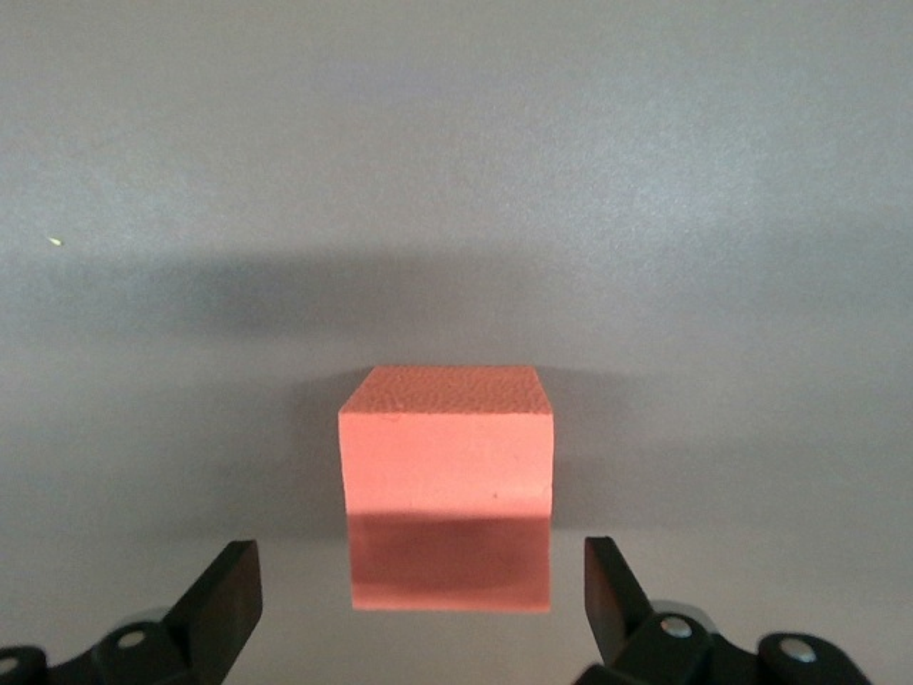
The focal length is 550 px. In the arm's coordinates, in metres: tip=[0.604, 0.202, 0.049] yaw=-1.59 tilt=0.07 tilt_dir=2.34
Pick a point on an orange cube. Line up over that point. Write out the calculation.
Orange cube: at (445, 487)
Where the gripper would land: (423, 545)
Offset right in the picture ≈ 0.008 m
Offset up in the picture ≈ 0.022 m
Picture right, in the arm's axes = (cos(yaw), sin(yaw)) = (cos(-1.59), sin(-1.59)) = (-0.019, -1.000)
Picture up, in the arm's axes = (-sin(yaw), cos(yaw)) = (1.000, -0.019)
Move = offset right * picture right + offset up * picture up = 0.008 * (-0.019, -1.000) + 0.022 * (1.000, -0.019) = (0.022, -0.008) m
Goal = tip + move = (0.604, 0.202) + (0.022, -0.008) = (0.626, 0.194) m
Distance to move = sqrt(0.022^2 + (-0.008)^2) = 0.023 m
Already lined up (within 0.02 m)? 0.023 >= 0.02, so no
